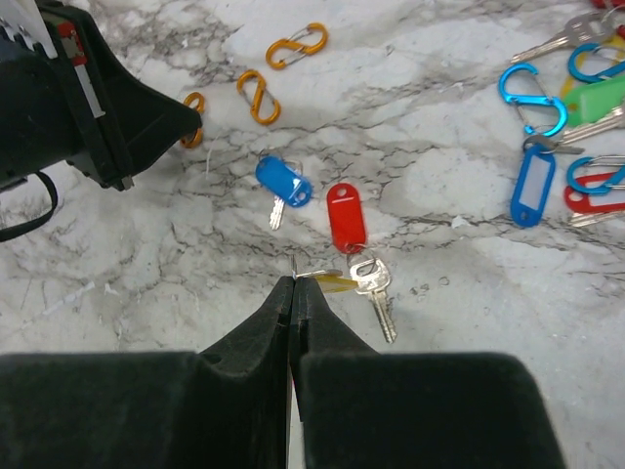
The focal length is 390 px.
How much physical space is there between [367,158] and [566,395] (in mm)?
178

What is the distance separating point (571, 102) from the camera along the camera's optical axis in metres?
0.220

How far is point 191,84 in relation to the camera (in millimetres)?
327

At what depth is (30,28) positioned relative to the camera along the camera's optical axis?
0.182 meters

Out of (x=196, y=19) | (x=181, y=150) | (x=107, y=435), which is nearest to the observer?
(x=107, y=435)

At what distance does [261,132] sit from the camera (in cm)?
29.4

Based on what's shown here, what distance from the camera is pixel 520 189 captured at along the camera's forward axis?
21.5 centimetres

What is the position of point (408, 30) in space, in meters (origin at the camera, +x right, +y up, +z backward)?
(0.067, 0.145, -0.269)

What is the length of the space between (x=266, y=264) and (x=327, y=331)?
187 millimetres

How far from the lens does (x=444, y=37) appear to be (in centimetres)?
25.9

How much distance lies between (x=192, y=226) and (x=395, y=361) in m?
0.286

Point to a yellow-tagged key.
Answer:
(335,282)

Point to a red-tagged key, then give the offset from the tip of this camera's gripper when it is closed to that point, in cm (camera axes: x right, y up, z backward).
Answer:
(345, 217), offset (2.7, 3.1, -10.5)

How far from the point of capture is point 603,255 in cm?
20.6

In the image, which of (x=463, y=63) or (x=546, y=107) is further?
(x=463, y=63)

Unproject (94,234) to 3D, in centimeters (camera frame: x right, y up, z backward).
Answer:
(-19.2, 0.1, -33.3)

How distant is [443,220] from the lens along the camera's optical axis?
238 millimetres

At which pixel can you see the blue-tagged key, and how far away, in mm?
(283, 181), 273 mm

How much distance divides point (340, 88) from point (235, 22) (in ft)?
0.398

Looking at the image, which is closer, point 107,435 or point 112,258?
point 107,435
